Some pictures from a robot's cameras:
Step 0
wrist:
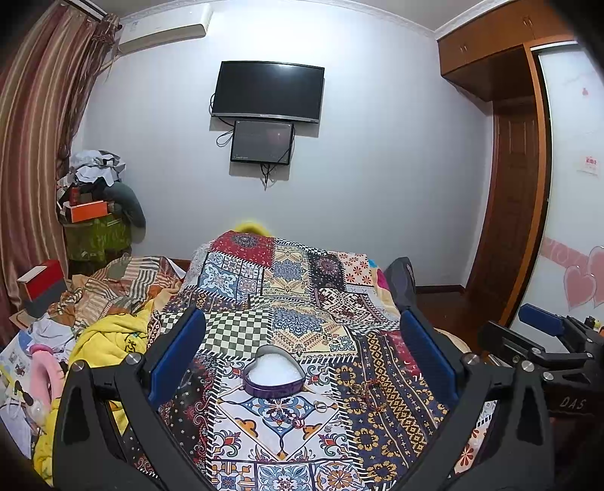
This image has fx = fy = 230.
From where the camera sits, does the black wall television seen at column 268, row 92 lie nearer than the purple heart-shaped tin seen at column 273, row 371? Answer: no
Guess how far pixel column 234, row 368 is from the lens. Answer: about 0.35 m
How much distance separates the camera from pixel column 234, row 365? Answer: about 0.36 m
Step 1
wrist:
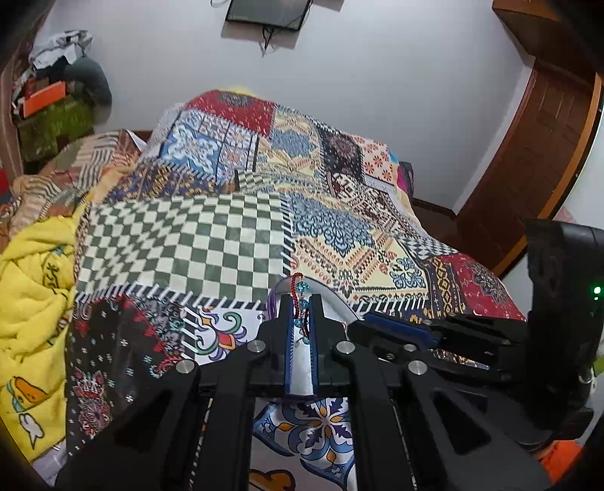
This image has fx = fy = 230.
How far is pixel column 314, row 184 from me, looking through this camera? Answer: about 0.53 m
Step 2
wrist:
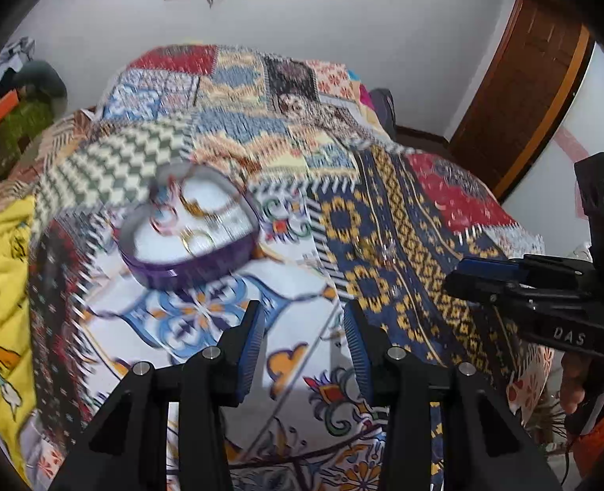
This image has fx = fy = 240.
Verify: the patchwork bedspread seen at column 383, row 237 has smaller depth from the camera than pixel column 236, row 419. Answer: no
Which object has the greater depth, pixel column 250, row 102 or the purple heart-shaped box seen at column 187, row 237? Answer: pixel column 250, row 102
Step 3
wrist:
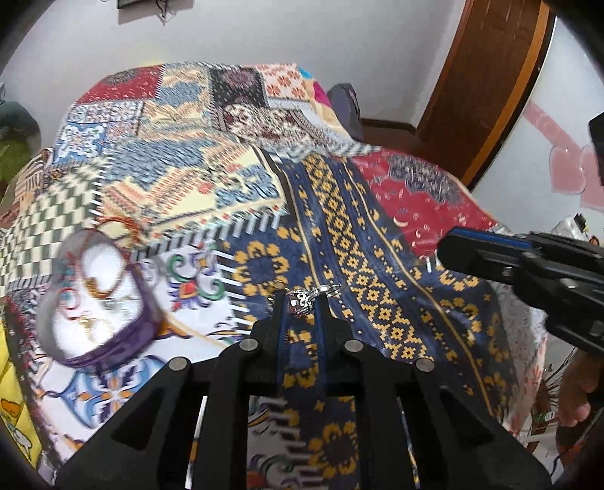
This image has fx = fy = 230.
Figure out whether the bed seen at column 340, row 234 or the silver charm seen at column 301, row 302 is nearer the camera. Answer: the silver charm
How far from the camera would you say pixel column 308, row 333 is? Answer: about 0.15 m
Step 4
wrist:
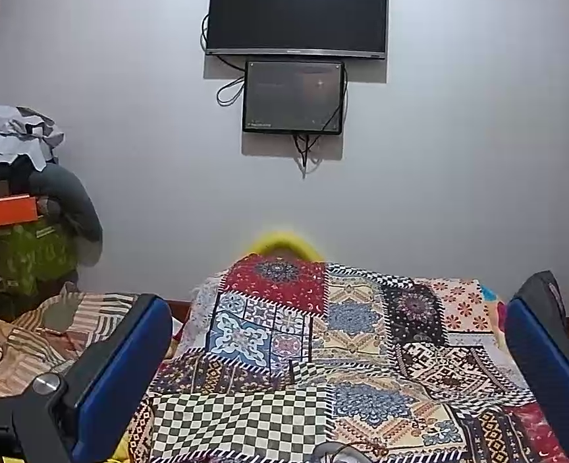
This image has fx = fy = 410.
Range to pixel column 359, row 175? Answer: about 1.65 m
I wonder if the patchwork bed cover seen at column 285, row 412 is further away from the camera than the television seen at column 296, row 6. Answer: no
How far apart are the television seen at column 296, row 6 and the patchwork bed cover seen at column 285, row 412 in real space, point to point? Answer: about 1.46 m
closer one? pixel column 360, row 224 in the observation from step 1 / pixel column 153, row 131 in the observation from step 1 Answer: pixel column 360, row 224 in the observation from step 1
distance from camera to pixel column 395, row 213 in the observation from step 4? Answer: about 1.68 m
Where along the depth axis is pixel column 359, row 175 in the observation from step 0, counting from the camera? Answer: about 1.60 m
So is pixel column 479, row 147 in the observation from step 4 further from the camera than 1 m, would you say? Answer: yes
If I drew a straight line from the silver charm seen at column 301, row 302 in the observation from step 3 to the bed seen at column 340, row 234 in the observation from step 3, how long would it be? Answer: about 0.09 m
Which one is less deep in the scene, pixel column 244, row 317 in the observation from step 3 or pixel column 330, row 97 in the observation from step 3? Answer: pixel column 244, row 317 in the observation from step 3
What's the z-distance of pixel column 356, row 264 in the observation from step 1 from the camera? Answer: about 0.24 m
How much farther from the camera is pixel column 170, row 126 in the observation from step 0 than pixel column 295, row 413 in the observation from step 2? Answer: 1.22 m
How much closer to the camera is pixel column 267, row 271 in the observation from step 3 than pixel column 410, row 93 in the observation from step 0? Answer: 1.26 m
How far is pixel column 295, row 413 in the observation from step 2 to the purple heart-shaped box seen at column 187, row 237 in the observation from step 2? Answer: about 0.13 m
